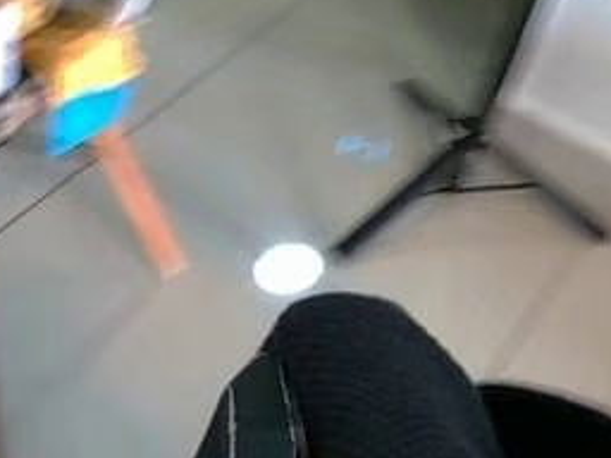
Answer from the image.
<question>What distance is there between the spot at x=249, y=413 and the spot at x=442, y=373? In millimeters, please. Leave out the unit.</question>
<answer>25</answer>
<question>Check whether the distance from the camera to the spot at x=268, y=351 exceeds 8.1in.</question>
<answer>No.</answer>
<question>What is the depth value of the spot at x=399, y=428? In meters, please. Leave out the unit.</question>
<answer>0.087</answer>
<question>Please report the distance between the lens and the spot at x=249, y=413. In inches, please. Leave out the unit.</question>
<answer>3.5</answer>
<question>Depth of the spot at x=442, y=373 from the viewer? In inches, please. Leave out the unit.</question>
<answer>4.1</answer>
